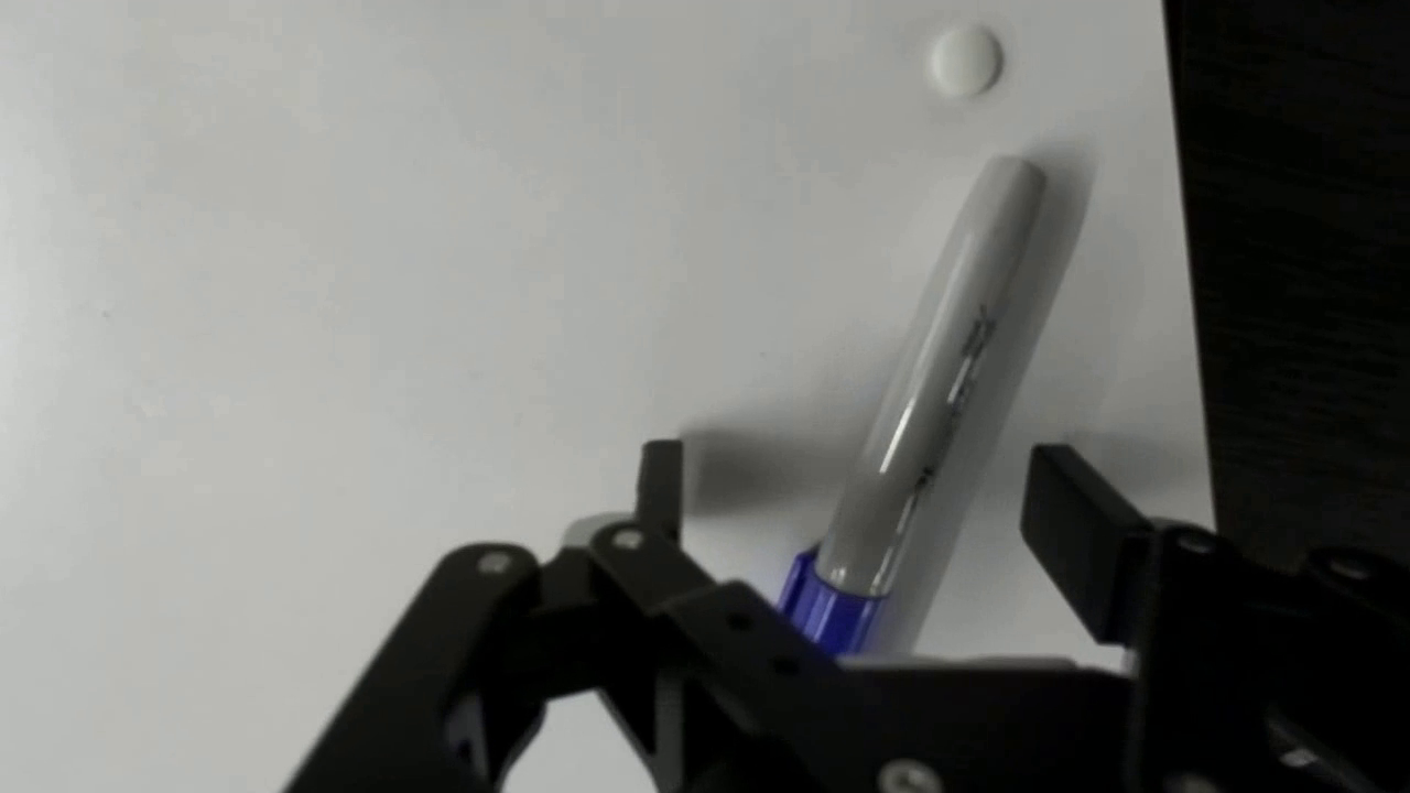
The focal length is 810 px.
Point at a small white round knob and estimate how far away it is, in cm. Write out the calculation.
Location: (966, 56)
Opposite edges: (930, 61), (1001, 61)
Span in pixels = 1001 - 930 = 71 px
Physical span ≈ 1.4 cm
Depth = focal length · physical span / span in pixels = 810 · 1.4 / 71 = 16.0 cm
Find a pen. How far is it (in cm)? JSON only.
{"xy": [844, 571], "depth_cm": 16.3}
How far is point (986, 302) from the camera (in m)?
0.151
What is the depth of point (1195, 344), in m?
0.170
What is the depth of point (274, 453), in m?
0.165
